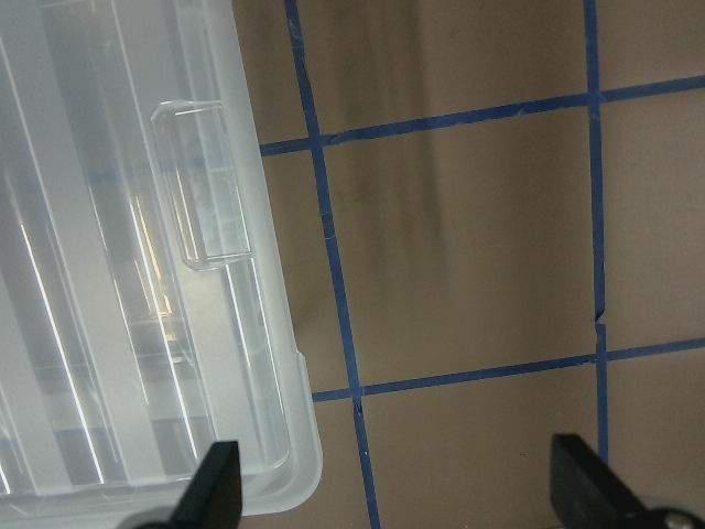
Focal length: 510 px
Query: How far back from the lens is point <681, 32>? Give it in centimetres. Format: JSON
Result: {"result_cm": 41.7}
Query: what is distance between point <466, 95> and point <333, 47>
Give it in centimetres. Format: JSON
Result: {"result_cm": 11.7}
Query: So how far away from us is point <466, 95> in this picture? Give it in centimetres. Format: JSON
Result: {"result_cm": 43.0}
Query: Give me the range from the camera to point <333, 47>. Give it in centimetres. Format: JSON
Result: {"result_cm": 42.0}
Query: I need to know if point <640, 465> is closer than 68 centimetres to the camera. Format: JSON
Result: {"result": true}
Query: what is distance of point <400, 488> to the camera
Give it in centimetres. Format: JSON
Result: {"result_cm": 53.0}
